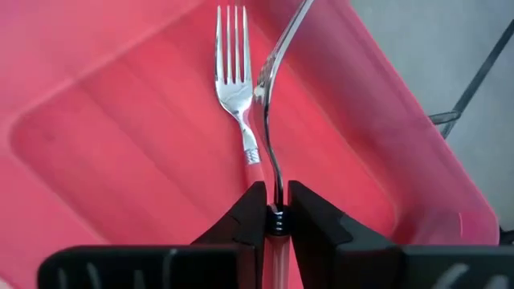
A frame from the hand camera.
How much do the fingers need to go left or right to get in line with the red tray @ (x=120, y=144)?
Laterally, the red tray @ (x=120, y=144) lies away from the gripper tips by 8.9 centimeters to the left.

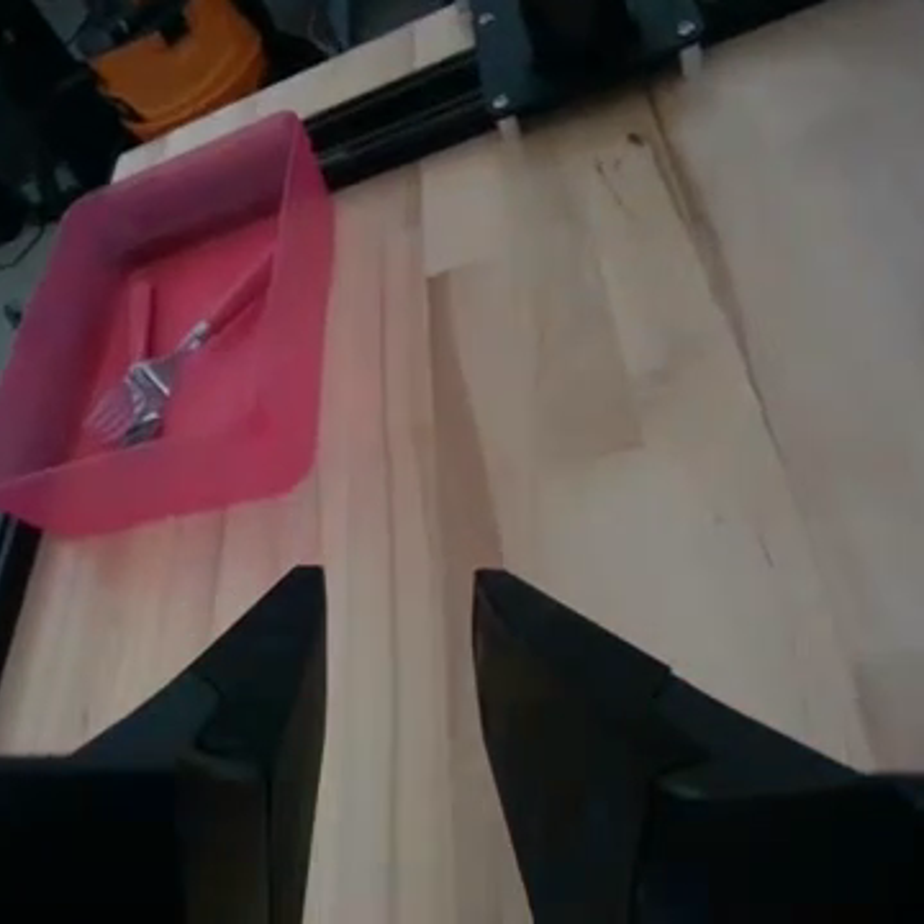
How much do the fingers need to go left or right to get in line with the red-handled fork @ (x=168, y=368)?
Laterally, the red-handled fork @ (x=168, y=368) lies away from the gripper tips by 12.0 centimeters to the left.

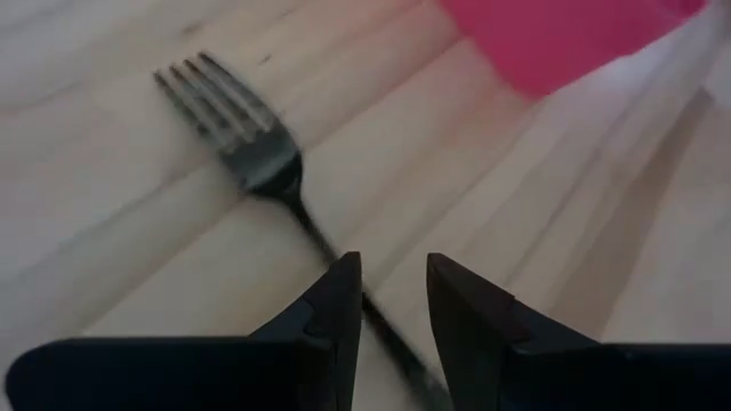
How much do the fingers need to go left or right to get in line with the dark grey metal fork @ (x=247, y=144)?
Laterally, the dark grey metal fork @ (x=247, y=144) lies away from the gripper tips by 4.9 centimeters to the left.

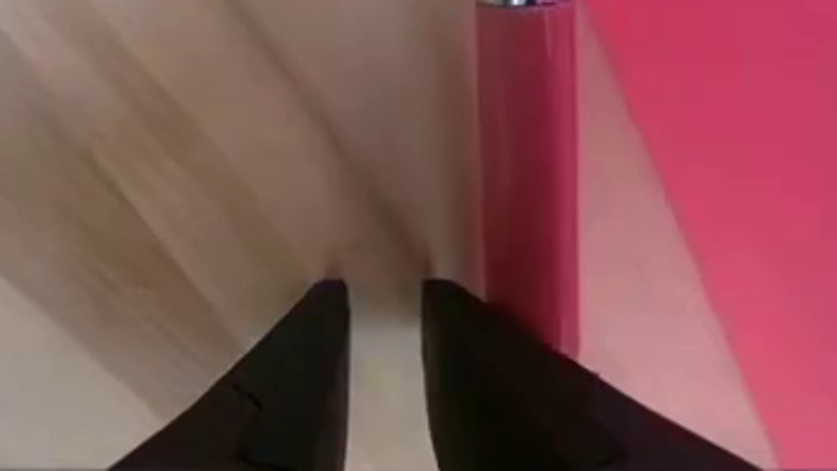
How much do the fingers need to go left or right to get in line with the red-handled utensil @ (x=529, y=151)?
Laterally, the red-handled utensil @ (x=529, y=151) lies away from the gripper tips by 1.6 centimeters to the right.

